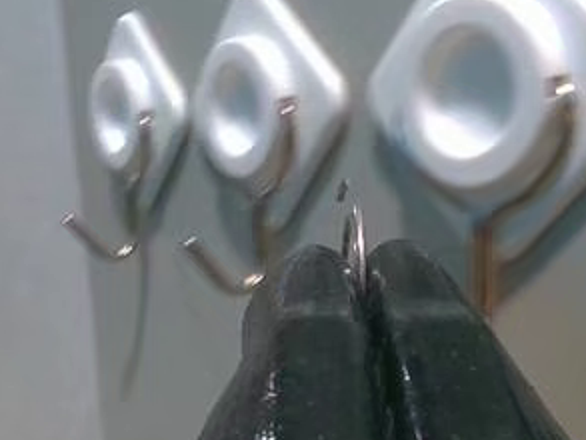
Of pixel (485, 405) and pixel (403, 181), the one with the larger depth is pixel (403, 181).
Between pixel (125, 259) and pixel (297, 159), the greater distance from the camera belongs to pixel (125, 259).
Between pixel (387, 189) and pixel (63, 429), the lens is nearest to pixel (387, 189).
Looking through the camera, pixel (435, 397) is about 0.067 m away.
